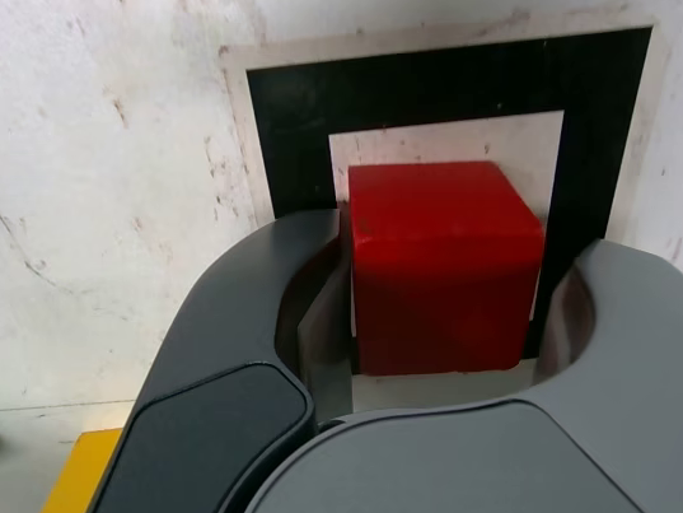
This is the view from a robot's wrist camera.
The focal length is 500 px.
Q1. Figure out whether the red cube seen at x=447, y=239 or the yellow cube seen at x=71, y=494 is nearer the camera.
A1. the red cube

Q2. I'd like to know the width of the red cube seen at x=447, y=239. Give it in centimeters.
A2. 3.9 cm

